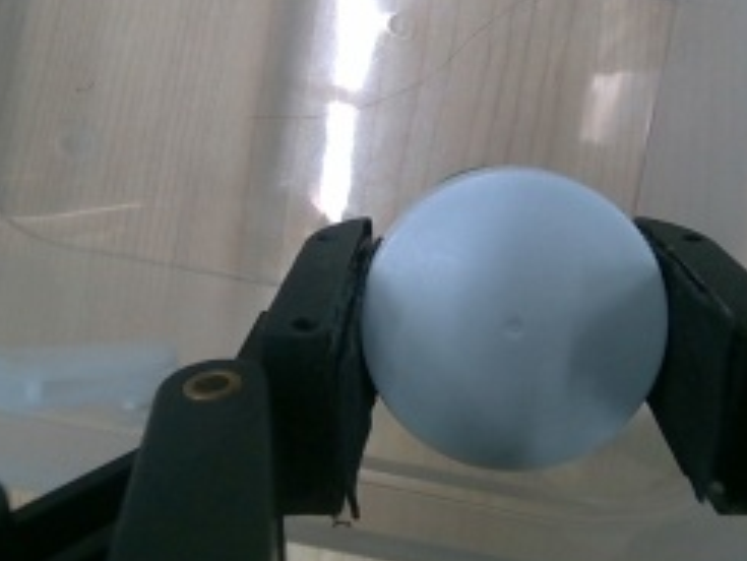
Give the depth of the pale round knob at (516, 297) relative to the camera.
~86 millimetres
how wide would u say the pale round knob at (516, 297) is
~40 millimetres
